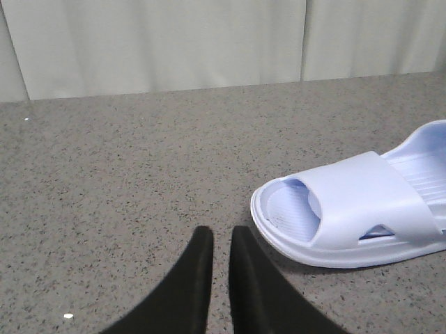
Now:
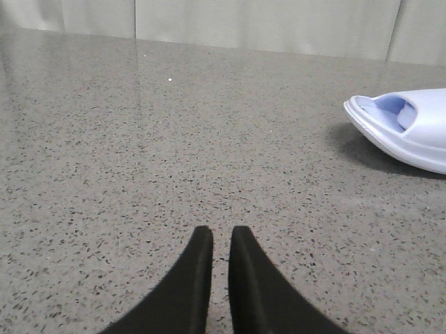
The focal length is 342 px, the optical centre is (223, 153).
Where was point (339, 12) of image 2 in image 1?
[246, 42]
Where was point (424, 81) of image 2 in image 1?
[337, 107]
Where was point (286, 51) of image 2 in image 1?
[200, 86]
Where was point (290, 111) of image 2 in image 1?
[204, 193]
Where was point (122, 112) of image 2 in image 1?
[7, 247]
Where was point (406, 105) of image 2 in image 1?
[312, 195]
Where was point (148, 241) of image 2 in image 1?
out of view
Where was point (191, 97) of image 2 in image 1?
[92, 195]
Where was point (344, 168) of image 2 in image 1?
hidden
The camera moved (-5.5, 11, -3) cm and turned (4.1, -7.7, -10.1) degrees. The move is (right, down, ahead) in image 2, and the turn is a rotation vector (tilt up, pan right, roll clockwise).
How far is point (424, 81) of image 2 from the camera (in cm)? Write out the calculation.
Match in image 1: (337, 107)
Lens distortion: small
Corrected for the turn = (337, 107) rotated by (-4.1, 7.7, 10.1) degrees = (394, 156)
Shift in y = 156 - 81 = 75 px
Pixels from centre = 156 - 153 = 3 px
Depth = (focal length * move down - pixels from centre * move ahead) / shift = (342 * 11 - 3 * (-3)) / 75 = (3762 - (-9)) / 75 = 3771 / 75 = 50.3 cm
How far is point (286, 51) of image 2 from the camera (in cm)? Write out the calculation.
Match in image 1: (200, 86)
Lens distortion: small
Corrected for the turn = (200, 86) rotated by (-4.1, 7.7, 10.1) degrees = (256, 112)
Shift in y = 112 - 51 = 61 px
Pixels from centre = 112 - 153 = -41 px
Depth = (focal length * move down - pixels from centre * move ahead) / shift = (342 * 11 - (-41) * (-3)) / 61 = (3762 - 123) / 61 = 3639 / 61 = 59.7 cm
